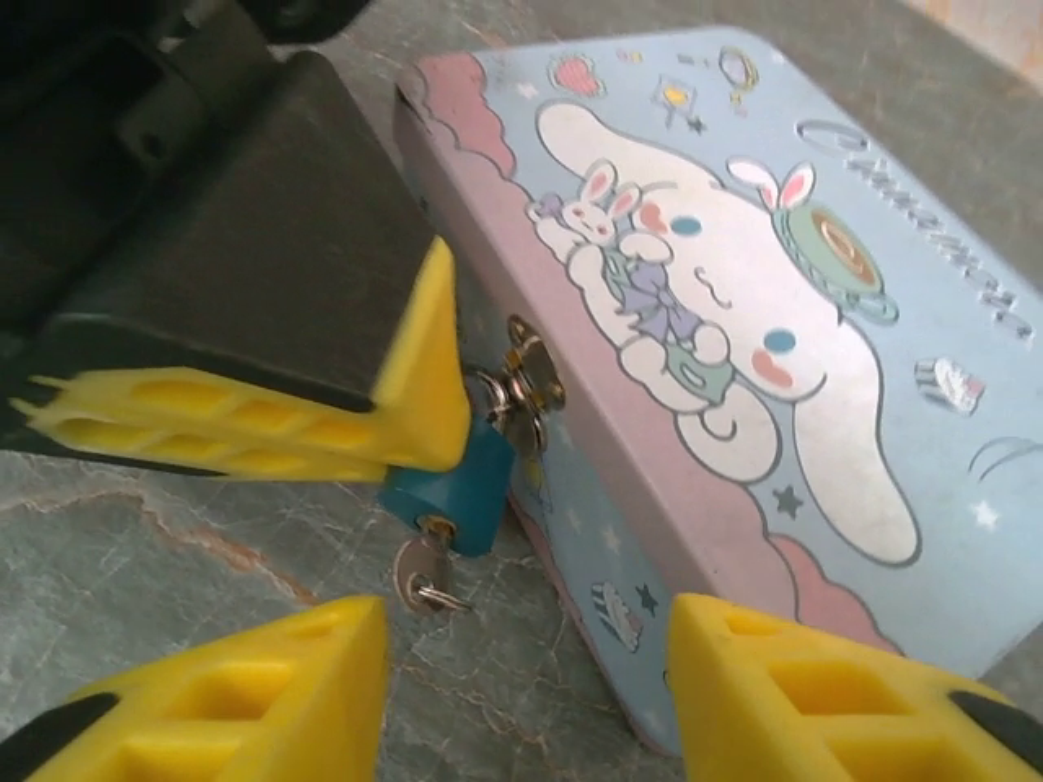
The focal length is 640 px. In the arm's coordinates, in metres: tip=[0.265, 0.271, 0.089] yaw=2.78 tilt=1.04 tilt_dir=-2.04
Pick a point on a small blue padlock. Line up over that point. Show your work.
Small blue padlock: at (448, 497)
Going straight down, the gripper lands at: (474, 696)
Gap right in the image ≈ -0.013 m
Gap up in the image ≈ 0.025 m
Image right, in the arm's axes = (cos(yaw), sin(yaw)) = (cos(2.78), sin(2.78)) = (-0.935, 0.354)
Image up, in the arm's axes = (-sin(yaw), cos(yaw)) = (-0.354, -0.935)
Move = gap right · image right + gap up · image up = -0.013 · (-0.935, 0.354) + 0.025 · (-0.354, -0.935) = (0.003, -0.028) m
Target = tip + move = (0.265, 0.271) + (0.003, -0.028) = (0.268, 0.243) m
Length of the move = √(0.003² + (-0.028)²) = 0.028 m
Lined up before moving (within 0.02 m)? 0.028 ≥ 0.02, so no
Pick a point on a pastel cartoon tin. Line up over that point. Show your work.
Pastel cartoon tin: at (734, 326)
Going straight down, the gripper lands at: (474, 696)
Gap right in the image ≈ 0.044 m
Gap up in the image ≈ 0.063 m
Image right, in the arm's axes = (cos(yaw), sin(yaw)) = (cos(2.78), sin(2.78)) = (-0.935, 0.354)
Image up, in the arm's axes = (-sin(yaw), cos(yaw)) = (-0.354, -0.935)
Move = gap right · image right + gap up · image up = 0.044 · (-0.935, 0.354) + 0.063 · (-0.354, -0.935) = (-0.063, -0.043) m
Target = tip + move = (0.265, 0.271) + (-0.063, -0.043) = (0.202, 0.228) m
Length of the move = √((-0.063)² + (-0.043)²) = 0.076 m
Lined up before moving (within 0.02 m)? 0.076 ≥ 0.02, so no
